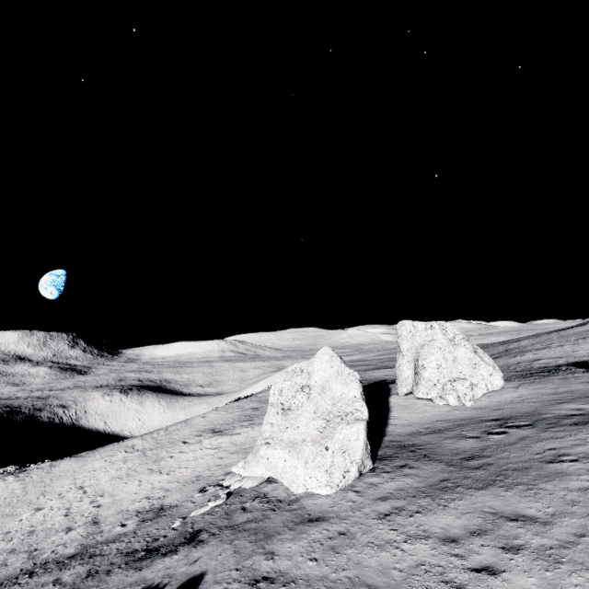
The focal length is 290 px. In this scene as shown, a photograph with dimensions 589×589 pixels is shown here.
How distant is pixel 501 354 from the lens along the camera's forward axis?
3991 centimetres

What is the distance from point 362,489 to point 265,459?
4.46 metres

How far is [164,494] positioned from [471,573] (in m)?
19.8

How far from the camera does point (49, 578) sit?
44.7ft

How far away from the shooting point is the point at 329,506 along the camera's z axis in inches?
429

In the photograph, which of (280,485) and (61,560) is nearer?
(280,485)

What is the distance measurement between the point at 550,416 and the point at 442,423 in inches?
194

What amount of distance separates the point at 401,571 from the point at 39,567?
19521 mm

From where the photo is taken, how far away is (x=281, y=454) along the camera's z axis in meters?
12.9

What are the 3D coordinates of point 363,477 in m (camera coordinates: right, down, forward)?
(2.90, 7.73, 12.47)

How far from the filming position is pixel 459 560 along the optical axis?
7066 millimetres

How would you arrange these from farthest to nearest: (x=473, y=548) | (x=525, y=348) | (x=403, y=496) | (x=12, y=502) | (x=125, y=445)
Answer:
(x=525, y=348)
(x=125, y=445)
(x=12, y=502)
(x=403, y=496)
(x=473, y=548)

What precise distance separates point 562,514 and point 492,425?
7.36m

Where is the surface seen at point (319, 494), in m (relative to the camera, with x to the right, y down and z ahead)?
(1.03, 8.14, 11.97)

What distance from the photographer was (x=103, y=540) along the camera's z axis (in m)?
15.7

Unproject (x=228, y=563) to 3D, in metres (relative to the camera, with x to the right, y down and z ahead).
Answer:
(-2.04, 8.33, 9.12)

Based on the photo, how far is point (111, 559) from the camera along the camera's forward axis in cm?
1312

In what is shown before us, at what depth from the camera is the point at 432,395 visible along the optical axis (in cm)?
2075

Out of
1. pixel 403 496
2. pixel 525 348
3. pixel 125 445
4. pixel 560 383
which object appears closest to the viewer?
pixel 403 496

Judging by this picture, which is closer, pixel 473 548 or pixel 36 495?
pixel 473 548

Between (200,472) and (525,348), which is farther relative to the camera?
(525,348)

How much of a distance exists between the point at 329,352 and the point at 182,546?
441 inches

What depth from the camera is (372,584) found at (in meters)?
7.04
